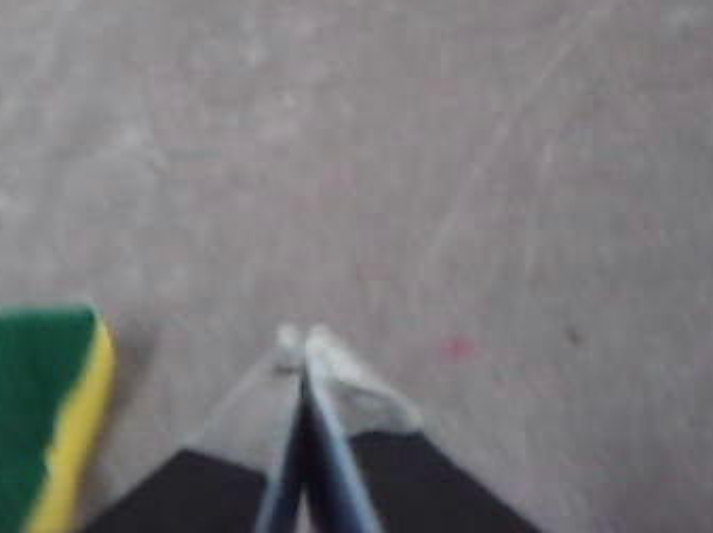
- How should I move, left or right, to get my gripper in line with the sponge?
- With respect to the fingers, the sponge is located on the left.
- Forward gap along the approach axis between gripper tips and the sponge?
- The gripper's remaining advance to be level with the sponge is 158 mm.
